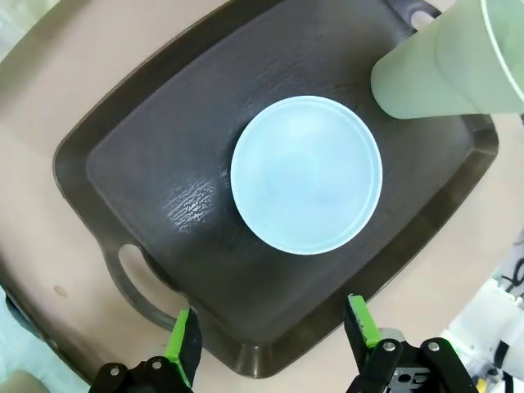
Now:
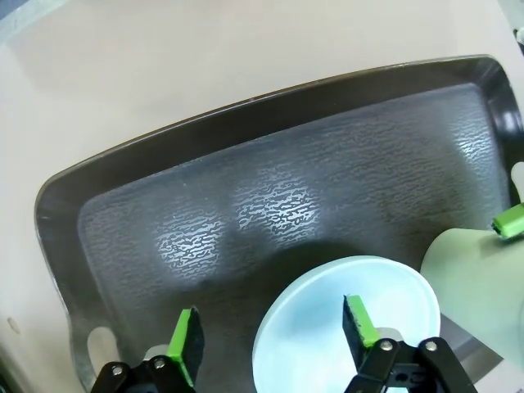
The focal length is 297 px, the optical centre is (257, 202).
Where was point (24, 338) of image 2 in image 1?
[71, 287]
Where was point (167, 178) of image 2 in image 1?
[139, 114]
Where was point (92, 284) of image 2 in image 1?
[110, 210]
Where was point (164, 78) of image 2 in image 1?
[114, 52]
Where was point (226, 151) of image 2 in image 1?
[172, 82]
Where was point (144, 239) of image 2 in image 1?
[137, 161]
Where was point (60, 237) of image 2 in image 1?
[77, 186]
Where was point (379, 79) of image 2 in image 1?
out of view
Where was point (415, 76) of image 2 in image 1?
out of view
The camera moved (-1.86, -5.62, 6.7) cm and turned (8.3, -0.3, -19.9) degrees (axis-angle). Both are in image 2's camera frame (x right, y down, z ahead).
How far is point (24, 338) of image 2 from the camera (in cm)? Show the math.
Same point in image 1: (71, 287)
Lens distortion: too large to triangulate
Estimated depth ≈ 16.0 cm
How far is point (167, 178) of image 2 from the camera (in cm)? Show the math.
Same point in image 1: (139, 114)
Lens distortion: too large to triangulate
Estimated depth ≈ 17.5 cm
